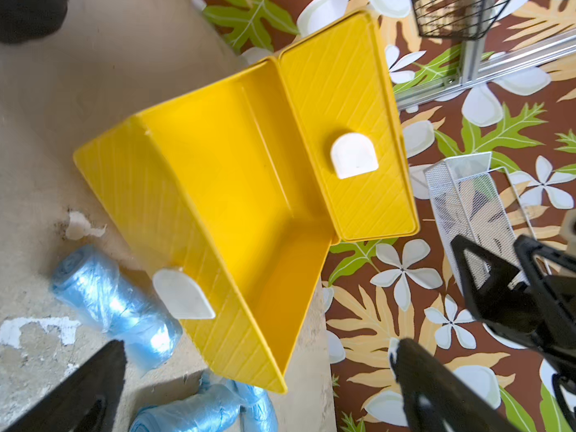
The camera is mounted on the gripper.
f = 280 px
The maximum extent of the blue roll located at [112, 305] is roughly eleven centimetres.
The camera is separated from the blue roll located at [112, 305] by nineteen centimetres.
